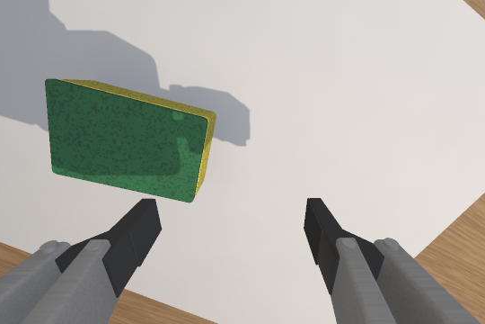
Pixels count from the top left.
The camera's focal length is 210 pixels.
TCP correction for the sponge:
Left: 2.8 in, then up: 1.1 in.
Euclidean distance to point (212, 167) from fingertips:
3.4 in.
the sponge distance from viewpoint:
5.3 in.
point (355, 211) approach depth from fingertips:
3.1 in.
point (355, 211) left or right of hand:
Right.
